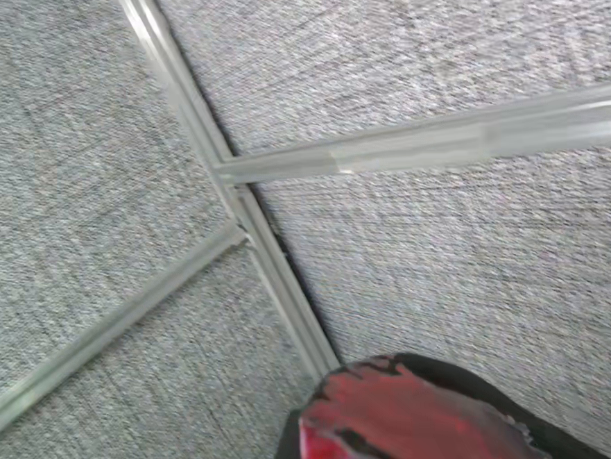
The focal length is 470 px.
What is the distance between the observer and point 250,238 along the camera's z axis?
782 mm

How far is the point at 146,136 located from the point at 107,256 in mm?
170

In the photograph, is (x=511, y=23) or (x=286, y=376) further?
(x=286, y=376)

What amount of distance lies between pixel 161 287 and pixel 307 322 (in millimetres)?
259

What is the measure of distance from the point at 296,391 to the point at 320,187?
1.368 ft

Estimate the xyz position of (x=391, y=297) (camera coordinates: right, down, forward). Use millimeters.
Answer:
(117, 82, 635)

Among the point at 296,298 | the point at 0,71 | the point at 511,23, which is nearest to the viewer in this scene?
the point at 511,23

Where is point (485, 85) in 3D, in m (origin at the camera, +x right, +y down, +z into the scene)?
(0.144, -0.109, 0.355)

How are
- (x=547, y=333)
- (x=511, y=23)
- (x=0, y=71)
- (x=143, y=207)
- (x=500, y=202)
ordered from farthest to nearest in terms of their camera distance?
(x=143, y=207) → (x=0, y=71) → (x=547, y=333) → (x=500, y=202) → (x=511, y=23)

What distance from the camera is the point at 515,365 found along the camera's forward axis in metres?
0.52

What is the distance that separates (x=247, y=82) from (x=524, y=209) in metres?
0.37

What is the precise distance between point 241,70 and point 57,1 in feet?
0.91

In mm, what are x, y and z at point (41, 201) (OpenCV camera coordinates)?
(-346, -38, 636)

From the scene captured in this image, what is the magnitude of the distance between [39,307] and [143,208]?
174mm

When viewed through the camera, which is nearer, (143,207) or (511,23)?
(511,23)

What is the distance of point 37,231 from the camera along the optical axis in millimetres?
636

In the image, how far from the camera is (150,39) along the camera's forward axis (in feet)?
2.17

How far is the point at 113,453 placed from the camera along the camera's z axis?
2.314ft

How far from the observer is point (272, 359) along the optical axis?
2.770 ft

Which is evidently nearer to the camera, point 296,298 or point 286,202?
point 286,202

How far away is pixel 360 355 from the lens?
79.7cm

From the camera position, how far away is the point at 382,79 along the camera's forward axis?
43.0cm

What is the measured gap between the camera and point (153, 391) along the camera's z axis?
73.3 centimetres
